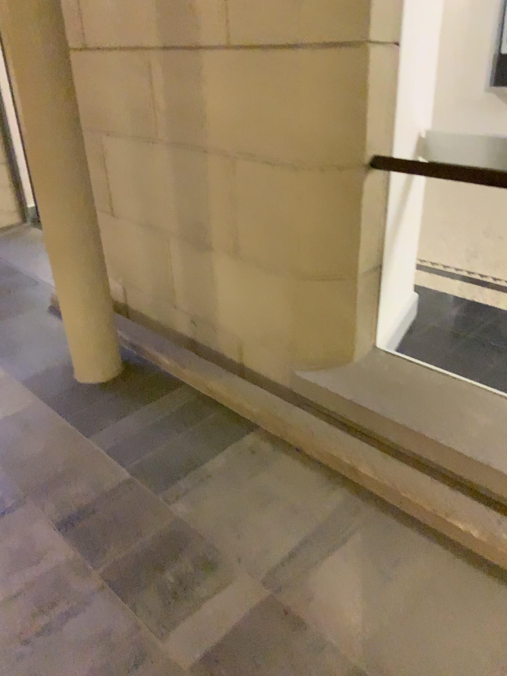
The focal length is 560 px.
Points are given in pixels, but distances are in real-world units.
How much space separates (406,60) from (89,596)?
1987 mm

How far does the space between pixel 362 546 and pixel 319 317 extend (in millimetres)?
902

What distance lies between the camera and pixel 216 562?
1.63m

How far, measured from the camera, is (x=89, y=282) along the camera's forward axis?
2.34 metres

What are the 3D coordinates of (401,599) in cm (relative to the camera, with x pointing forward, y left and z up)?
(150, -40, -72)

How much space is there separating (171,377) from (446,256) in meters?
2.20

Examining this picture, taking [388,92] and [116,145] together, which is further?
[116,145]

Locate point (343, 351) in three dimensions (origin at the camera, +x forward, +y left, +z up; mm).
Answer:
(2309, -374, -85)

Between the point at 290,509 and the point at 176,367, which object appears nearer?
the point at 290,509

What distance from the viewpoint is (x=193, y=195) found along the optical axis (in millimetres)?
2441

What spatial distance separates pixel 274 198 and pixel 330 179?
0.23m

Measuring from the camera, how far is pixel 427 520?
1703mm

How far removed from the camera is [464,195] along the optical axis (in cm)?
430

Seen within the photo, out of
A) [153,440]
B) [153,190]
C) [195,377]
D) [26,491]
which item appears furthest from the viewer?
[153,190]

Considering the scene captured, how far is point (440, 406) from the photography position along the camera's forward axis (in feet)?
6.73

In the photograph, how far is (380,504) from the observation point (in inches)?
71.3

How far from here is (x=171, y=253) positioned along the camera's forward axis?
272cm

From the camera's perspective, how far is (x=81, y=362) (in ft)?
8.18

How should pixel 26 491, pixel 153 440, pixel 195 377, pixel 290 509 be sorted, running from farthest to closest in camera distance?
pixel 195 377
pixel 153 440
pixel 26 491
pixel 290 509

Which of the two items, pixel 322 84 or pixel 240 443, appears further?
pixel 240 443

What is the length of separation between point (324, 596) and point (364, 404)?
775 millimetres

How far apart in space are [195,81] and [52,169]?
0.64 m

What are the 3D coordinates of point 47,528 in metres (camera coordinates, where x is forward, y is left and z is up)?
(1.78, 0.65, -0.63)
